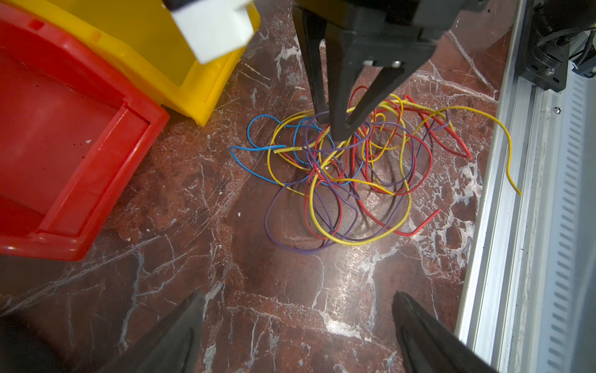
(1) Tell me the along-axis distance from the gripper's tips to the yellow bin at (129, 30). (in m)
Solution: 0.190 m.
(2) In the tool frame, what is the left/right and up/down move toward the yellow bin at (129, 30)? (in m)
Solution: Move the gripper 0.168 m to the left and 0.123 m up.
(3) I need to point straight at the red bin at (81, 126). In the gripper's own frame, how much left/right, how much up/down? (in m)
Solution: The sideways and vertical offset from the gripper's axis to the red bin at (81, 126) is 0.191 m to the left and 0.048 m up.
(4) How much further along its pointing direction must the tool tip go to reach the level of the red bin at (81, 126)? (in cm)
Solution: 12.5 cm more.
